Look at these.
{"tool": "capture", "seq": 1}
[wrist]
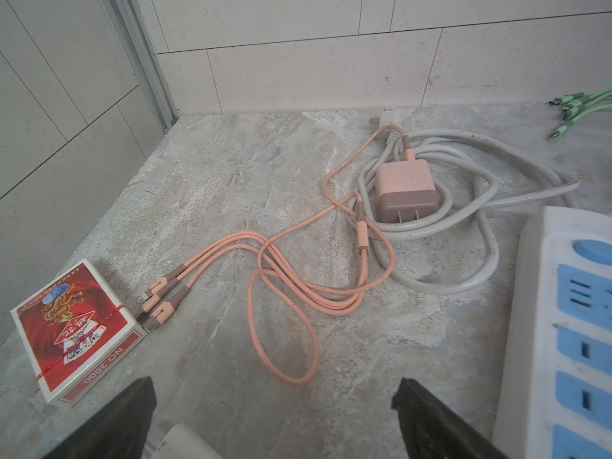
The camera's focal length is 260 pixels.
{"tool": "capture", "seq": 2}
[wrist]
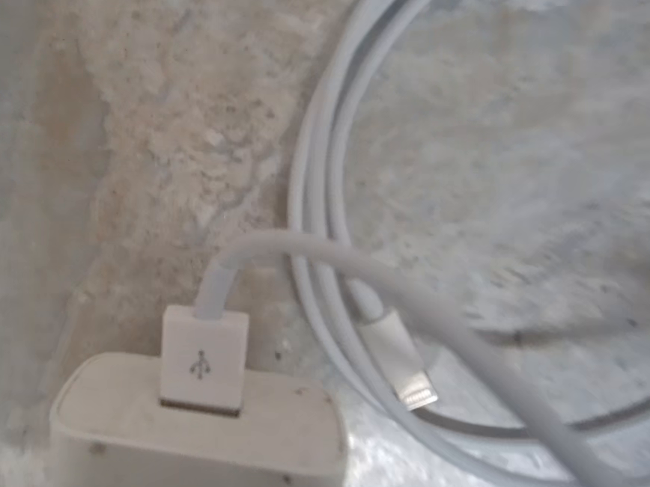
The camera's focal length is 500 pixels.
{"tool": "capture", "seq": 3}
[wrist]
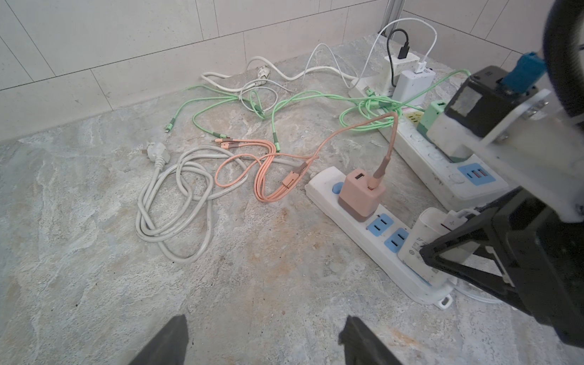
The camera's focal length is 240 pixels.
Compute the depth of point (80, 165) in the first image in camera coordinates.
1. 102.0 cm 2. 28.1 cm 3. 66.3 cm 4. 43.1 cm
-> 2. 28.1 cm
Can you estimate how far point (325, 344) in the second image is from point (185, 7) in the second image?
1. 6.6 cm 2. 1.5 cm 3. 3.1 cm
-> 1. 6.6 cm
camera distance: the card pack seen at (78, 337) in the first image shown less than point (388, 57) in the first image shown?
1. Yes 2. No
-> 1. Yes
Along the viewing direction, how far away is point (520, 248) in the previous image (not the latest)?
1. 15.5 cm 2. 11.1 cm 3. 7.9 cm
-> 2. 11.1 cm
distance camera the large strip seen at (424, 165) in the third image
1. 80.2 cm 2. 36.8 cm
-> 2. 36.8 cm
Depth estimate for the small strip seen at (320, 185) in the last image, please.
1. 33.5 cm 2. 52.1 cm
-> 1. 33.5 cm
